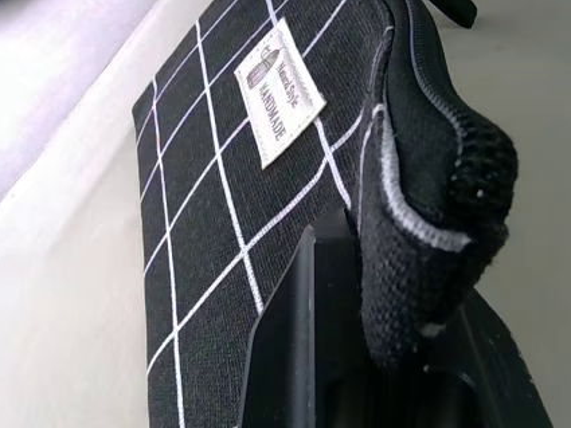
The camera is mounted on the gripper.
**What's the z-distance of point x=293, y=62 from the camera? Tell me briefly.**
Somewhere near 16 centimetres.

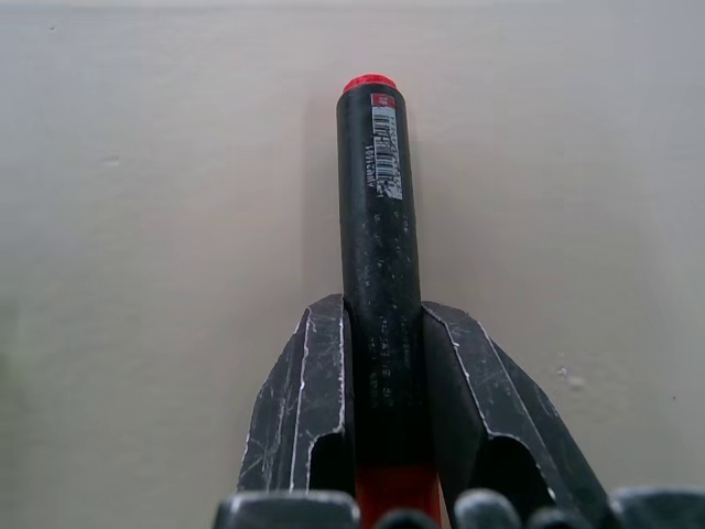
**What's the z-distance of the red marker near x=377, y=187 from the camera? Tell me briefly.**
Somewhere near 10 centimetres.

